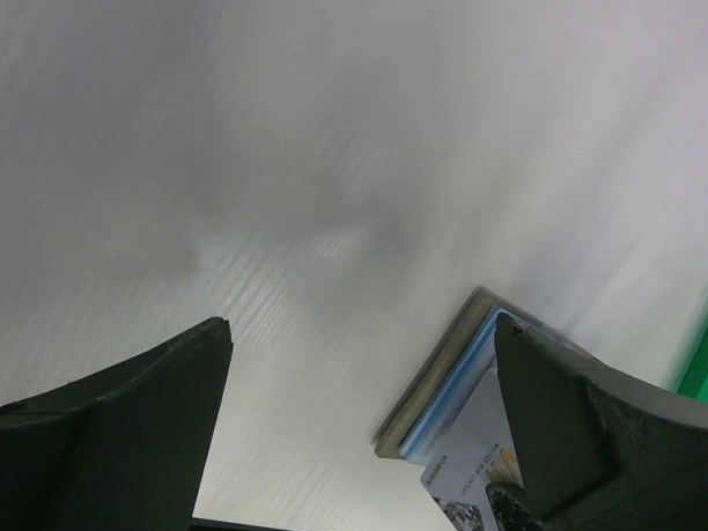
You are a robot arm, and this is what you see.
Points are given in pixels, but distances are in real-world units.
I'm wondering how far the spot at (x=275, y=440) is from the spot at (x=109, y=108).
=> 6.1 in.
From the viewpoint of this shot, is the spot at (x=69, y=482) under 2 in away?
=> No.
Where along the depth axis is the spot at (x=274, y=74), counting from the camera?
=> 5.9 in.
